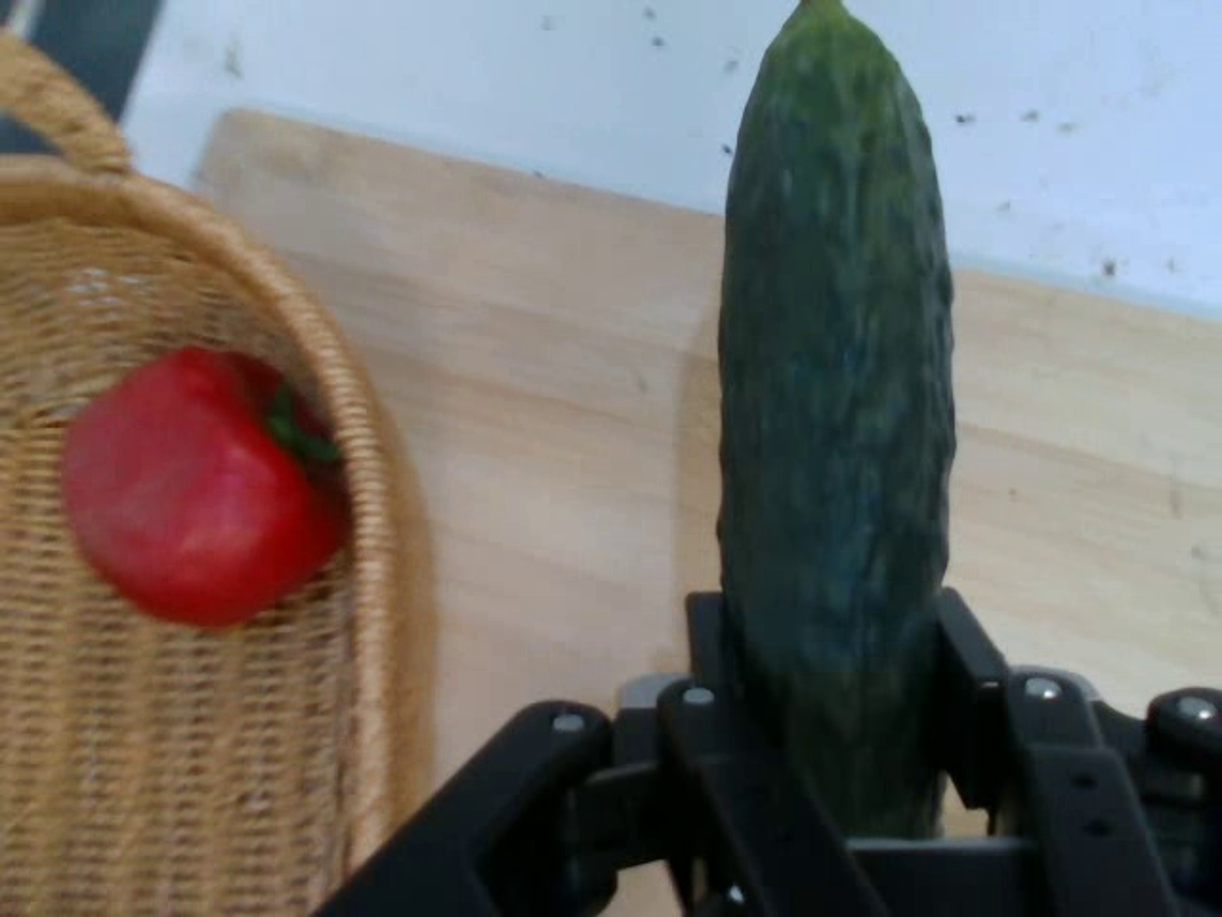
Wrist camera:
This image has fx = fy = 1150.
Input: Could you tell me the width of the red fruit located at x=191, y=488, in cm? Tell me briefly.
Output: Around 6.8 cm across.
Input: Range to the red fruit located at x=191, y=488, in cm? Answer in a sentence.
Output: It's about 29.6 cm away.
